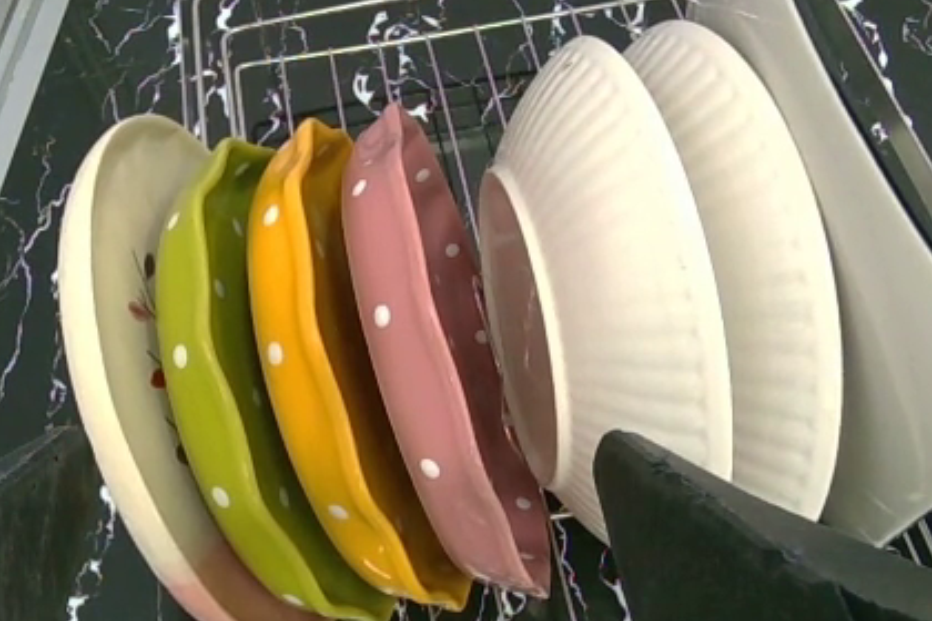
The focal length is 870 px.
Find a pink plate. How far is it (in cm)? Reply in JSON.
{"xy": [407, 238], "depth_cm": 25.9}
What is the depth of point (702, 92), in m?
0.26
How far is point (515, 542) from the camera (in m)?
0.27
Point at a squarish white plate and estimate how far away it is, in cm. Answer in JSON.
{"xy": [762, 220], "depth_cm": 23.8}
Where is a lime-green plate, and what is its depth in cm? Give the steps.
Position in the image: (254, 493)
Edge pixels: (195, 183), (310, 609)
Span in the image = √((310 − 195)² + (609 − 183)²) = 441 px
True span ≈ 14.2 cm
Distance = focal length × true span ÷ span in the image = 870 × 14.2 ÷ 441 = 28.0 cm
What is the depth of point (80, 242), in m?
0.25
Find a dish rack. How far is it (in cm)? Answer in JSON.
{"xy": [440, 25], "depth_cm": 55.8}
